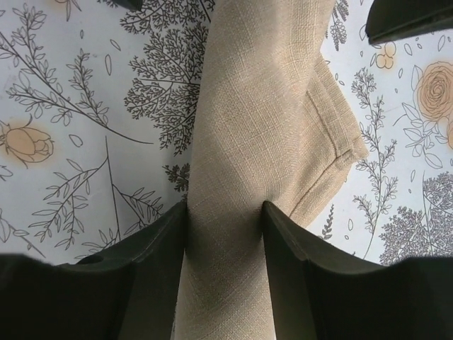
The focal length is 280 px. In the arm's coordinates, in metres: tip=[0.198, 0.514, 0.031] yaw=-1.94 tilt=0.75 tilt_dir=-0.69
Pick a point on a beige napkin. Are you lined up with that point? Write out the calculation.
Beige napkin: at (277, 139)
Where the gripper would land if lowered straight down: (224, 208)
Offset right in the image ≈ 0.019 m
Offset up in the image ≈ 0.037 m
Image right, in the arm's axes = (cos(yaw), sin(yaw)) = (cos(-1.94), sin(-1.94)) = (-0.361, -0.933)
Image up, in the arm's axes = (-sin(yaw), cos(yaw)) = (0.933, -0.361)
Move = offset right · image right + offset up · image up = 0.019 · (-0.361, -0.933) + 0.037 · (0.933, -0.361) = (0.028, -0.031) m
Target = tip + move = (0.198, 0.514) + (0.028, -0.031) = (0.226, 0.483) m
Length of the move = √(0.028² + (-0.031)²) = 0.042 m
Lined up (within 0.02 m)? 0.042 ≥ 0.02, so no
